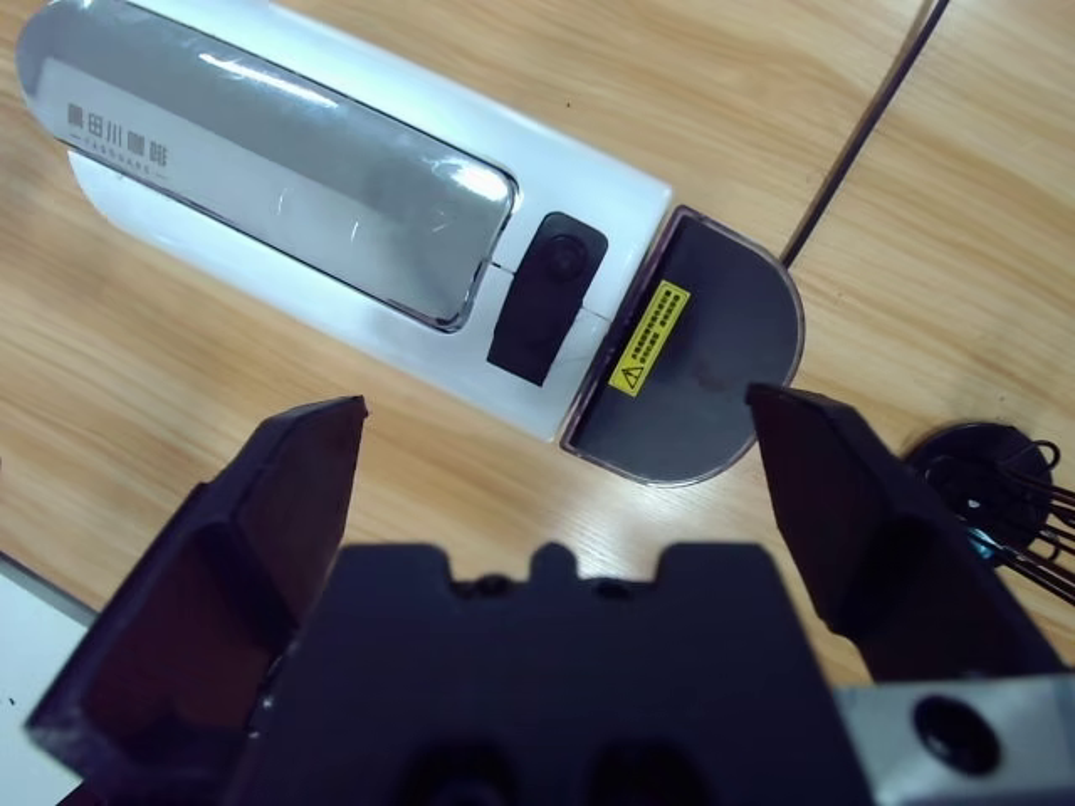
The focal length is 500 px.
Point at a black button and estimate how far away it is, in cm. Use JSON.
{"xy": [553, 277], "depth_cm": 14.3}
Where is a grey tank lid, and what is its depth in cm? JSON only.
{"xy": [689, 353], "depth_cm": 19.6}
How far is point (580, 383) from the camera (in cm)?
15.5
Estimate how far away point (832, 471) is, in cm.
9.1
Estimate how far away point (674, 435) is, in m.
0.20
